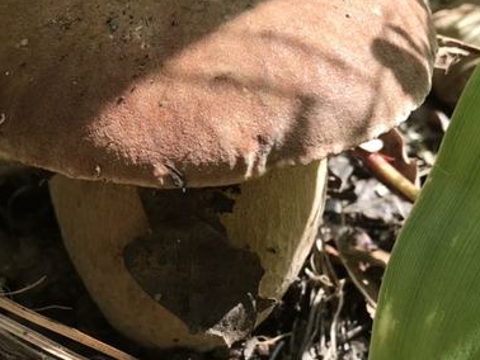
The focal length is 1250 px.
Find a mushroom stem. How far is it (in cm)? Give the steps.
Position in the image: (191, 251)
Opposite edges: (74, 264), (313, 238)
Apparent size = sqrt((313 - 74)^2 + (264 - 238)^2) = 240 px
Real size: about 5.6 cm
Distance = focal length * real size / apparent size = 1250 * 5.6 / 240 = 29.2 cm
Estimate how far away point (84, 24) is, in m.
0.257
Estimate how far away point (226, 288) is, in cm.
28.9
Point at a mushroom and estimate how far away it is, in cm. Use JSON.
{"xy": [183, 95], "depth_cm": 24.5}
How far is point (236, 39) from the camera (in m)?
0.252
